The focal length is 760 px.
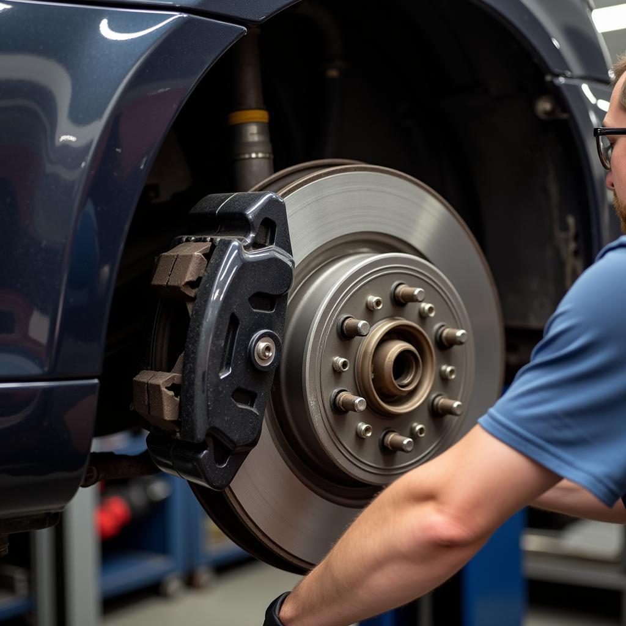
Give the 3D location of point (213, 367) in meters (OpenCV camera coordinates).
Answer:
(-0.07, 0.04, 0.56)

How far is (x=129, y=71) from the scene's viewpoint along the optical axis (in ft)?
1.71

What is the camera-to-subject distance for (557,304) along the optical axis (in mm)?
966

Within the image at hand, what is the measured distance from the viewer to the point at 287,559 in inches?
27.3

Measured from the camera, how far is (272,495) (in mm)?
672

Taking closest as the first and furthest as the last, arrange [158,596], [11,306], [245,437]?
1. [11,306]
2. [245,437]
3. [158,596]

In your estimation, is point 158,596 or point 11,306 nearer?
point 11,306

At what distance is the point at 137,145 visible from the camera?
532 millimetres

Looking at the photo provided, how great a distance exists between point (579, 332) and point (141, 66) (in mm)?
349

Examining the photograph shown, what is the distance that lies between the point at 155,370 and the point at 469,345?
33 centimetres

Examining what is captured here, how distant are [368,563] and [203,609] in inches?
95.4

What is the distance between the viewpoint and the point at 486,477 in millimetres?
501

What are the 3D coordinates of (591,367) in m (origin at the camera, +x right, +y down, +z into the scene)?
(0.18, 0.04, 0.50)

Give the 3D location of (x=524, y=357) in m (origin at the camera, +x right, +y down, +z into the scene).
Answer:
(0.29, 0.06, 1.05)

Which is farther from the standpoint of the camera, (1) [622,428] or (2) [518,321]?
(2) [518,321]

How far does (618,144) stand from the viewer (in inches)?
27.1

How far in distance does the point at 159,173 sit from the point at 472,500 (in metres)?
0.49

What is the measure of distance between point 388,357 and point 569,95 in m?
0.40

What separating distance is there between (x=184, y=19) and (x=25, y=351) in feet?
0.86

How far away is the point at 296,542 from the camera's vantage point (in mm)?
697

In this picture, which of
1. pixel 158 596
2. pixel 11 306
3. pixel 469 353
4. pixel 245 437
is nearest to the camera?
pixel 11 306

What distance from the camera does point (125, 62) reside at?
1.71ft
